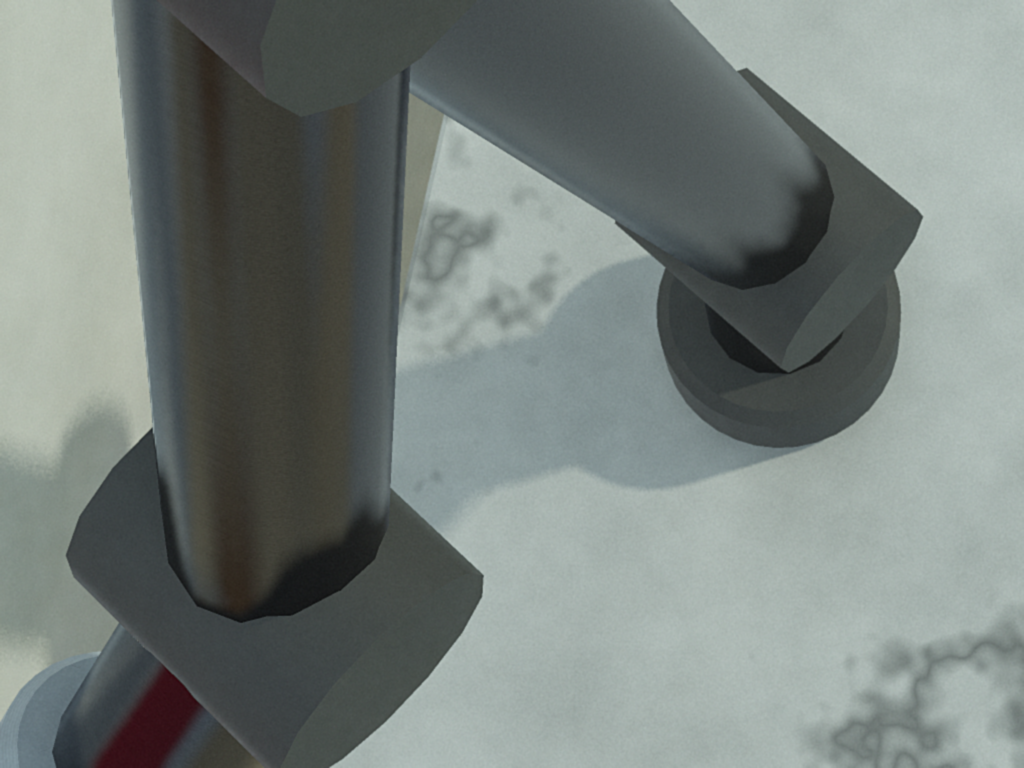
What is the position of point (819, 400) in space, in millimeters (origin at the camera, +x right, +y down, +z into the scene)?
(91, 5, 753)

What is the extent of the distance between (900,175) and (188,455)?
41.9 centimetres

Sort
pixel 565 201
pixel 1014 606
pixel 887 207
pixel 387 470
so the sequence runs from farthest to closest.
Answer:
pixel 565 201, pixel 1014 606, pixel 887 207, pixel 387 470

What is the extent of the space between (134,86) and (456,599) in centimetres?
16.3

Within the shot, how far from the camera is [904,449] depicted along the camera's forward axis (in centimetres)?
78.1

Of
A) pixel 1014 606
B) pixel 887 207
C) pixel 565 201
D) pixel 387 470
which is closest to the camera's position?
pixel 387 470

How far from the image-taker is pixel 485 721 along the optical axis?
777 millimetres

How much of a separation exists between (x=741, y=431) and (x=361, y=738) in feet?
0.93

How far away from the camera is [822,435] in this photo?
775mm

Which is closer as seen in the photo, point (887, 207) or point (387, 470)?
point (387, 470)

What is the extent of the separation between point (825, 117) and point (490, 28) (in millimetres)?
439

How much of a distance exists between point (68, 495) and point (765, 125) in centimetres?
34.0

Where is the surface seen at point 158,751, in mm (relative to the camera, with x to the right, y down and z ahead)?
(-71, 74, 509)

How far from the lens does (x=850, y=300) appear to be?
680 mm

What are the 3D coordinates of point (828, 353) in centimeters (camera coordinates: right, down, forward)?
(9.4, -0.9, 75.6)

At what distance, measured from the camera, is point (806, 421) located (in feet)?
2.48

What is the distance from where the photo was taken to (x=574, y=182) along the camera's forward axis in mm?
497

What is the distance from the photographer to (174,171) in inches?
14.45

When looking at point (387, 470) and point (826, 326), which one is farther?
point (826, 326)

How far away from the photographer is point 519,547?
0.79m

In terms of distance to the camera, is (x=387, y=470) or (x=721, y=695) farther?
(x=721, y=695)

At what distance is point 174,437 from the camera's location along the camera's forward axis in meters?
0.43

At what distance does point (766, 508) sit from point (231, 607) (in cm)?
33.8
